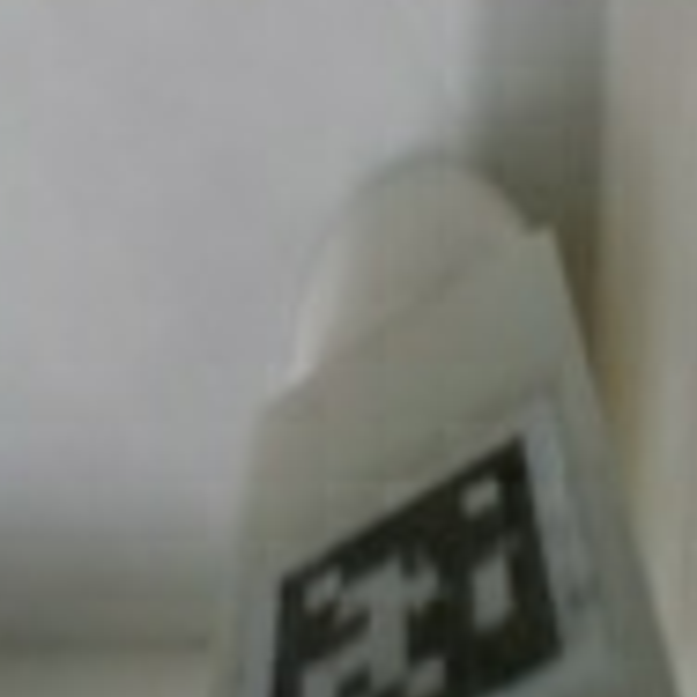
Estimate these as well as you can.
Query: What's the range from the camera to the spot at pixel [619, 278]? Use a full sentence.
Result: The camera sees the spot at pixel [619, 278] at a depth of 5 in.
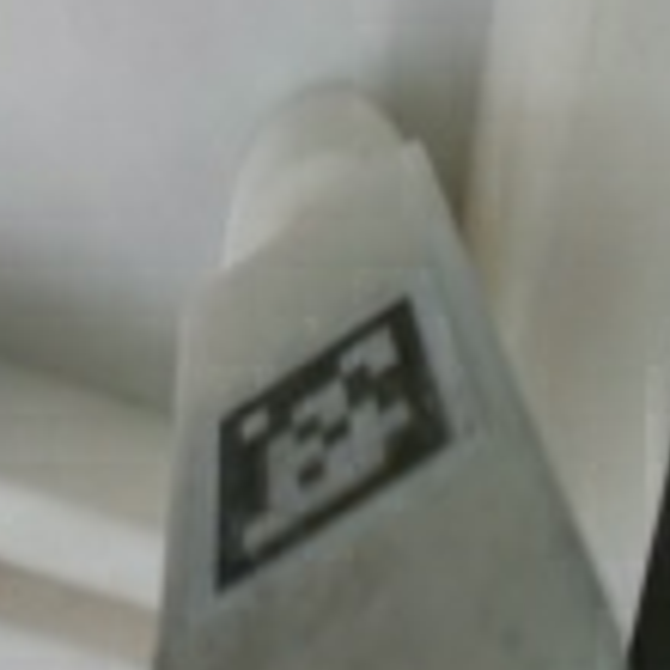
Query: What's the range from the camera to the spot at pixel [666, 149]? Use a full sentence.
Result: The camera sees the spot at pixel [666, 149] at a depth of 5 in.
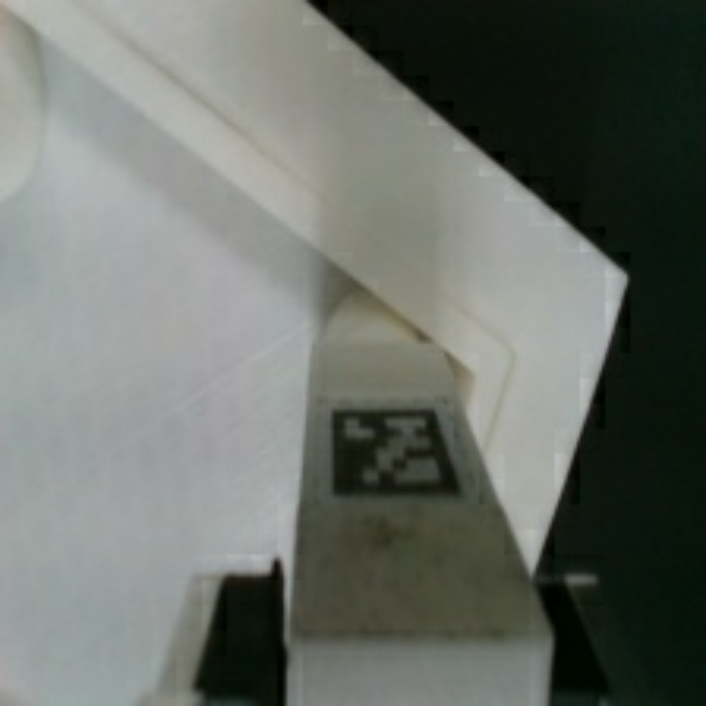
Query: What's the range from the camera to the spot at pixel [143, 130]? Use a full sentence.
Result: The camera sees the spot at pixel [143, 130] at a depth of 5 in.
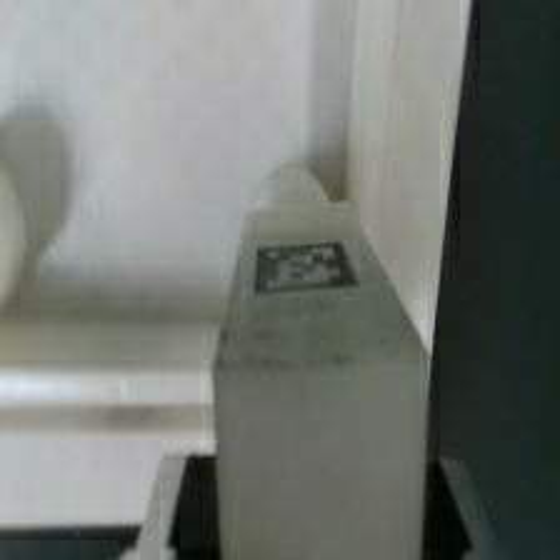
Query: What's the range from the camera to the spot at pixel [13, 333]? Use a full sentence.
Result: The camera sees the spot at pixel [13, 333] at a depth of 6 in.
